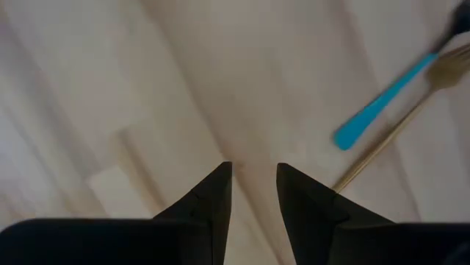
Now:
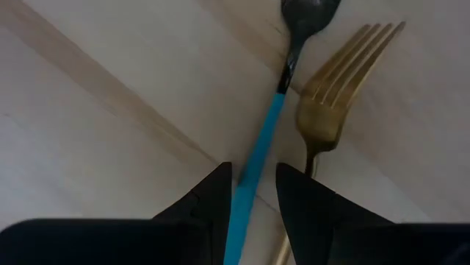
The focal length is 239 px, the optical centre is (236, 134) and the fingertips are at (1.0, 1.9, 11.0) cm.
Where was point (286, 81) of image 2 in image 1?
[440, 47]
